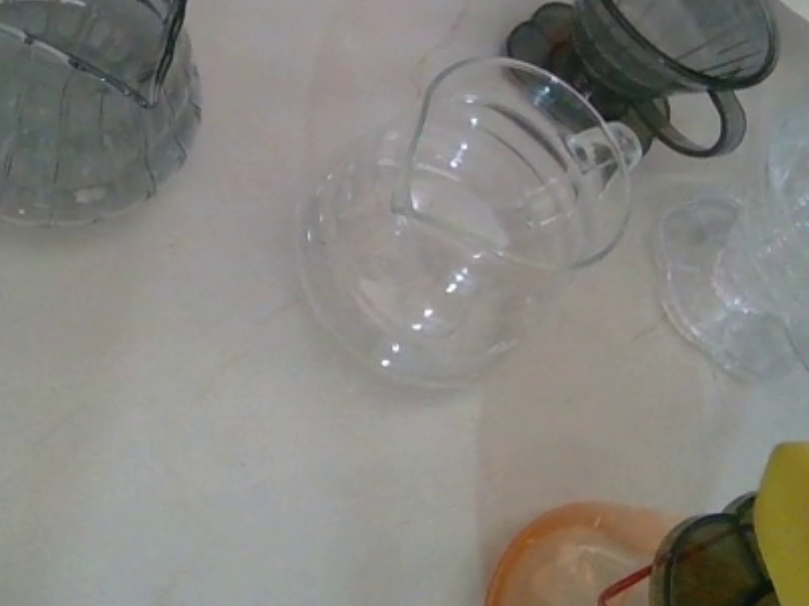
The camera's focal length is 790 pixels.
<question>How far forward is the smoky grey cone dripper at (673, 9), measured from the fingertips along where the gripper points, in m?</question>
<answer>0.329</answer>
<question>Does aligning the hand with the smoky grey cone dripper at (673, 9) involve moving right? Write 1 for yes and 0 for no.</question>
<answer>1</answer>
